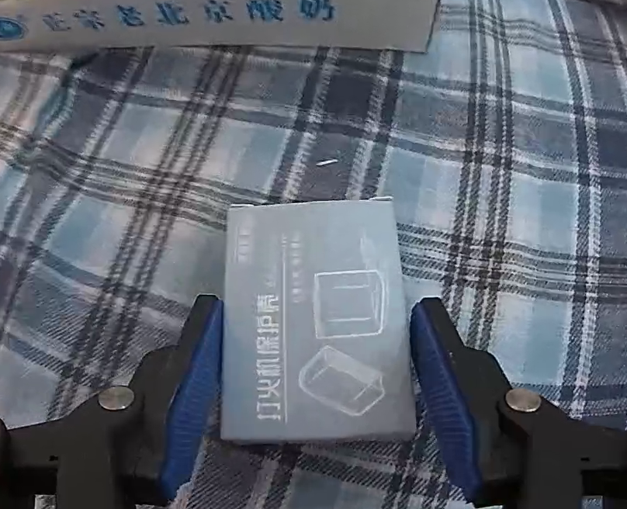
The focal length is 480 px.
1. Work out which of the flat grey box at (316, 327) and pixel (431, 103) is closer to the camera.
flat grey box at (316, 327)
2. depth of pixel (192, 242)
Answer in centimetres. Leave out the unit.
14.8
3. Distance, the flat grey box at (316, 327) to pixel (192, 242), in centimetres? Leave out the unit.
5.5
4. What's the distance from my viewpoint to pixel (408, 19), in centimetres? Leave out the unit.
15.0
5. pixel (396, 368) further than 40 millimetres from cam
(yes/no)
yes
